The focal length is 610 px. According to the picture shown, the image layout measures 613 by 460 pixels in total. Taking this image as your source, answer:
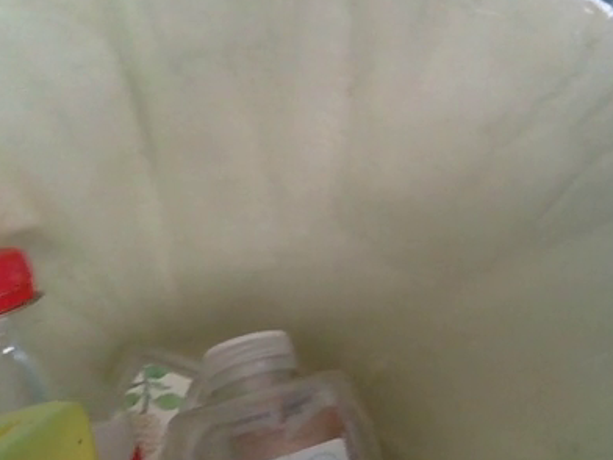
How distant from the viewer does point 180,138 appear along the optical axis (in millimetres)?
183

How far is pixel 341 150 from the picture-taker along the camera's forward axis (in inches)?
6.82

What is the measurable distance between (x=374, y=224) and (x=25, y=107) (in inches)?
3.98

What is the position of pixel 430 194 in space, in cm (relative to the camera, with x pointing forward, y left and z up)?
(16.7, -3.5, 1.0)

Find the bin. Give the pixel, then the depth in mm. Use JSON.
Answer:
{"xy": [430, 136], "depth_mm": 154}

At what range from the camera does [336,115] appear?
16.4cm

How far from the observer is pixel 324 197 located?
19.2 centimetres

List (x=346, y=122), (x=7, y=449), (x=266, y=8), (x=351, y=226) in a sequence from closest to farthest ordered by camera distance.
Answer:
1. (x=7, y=449)
2. (x=266, y=8)
3. (x=346, y=122)
4. (x=351, y=226)

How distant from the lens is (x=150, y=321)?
0.265m

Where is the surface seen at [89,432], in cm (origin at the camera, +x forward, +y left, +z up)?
(10.0, 3.3, -3.1)

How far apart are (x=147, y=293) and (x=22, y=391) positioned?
54mm

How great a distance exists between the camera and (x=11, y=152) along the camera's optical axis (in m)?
0.182

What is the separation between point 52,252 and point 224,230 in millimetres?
59

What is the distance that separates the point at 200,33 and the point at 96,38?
0.025 meters

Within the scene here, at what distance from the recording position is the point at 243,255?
22.8 centimetres

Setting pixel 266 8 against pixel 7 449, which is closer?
pixel 7 449

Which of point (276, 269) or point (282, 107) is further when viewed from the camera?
point (276, 269)

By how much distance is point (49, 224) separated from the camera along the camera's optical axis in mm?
211
